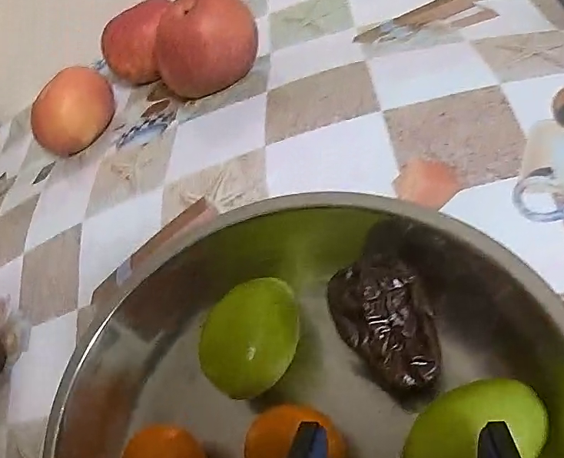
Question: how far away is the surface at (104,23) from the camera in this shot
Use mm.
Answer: 444 mm

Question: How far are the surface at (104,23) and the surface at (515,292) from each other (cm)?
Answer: 47 cm

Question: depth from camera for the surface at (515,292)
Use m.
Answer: 0.15 m

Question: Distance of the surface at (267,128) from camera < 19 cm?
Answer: no

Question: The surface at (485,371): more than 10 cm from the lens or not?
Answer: yes

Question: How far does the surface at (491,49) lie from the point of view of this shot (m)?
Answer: 0.26 m

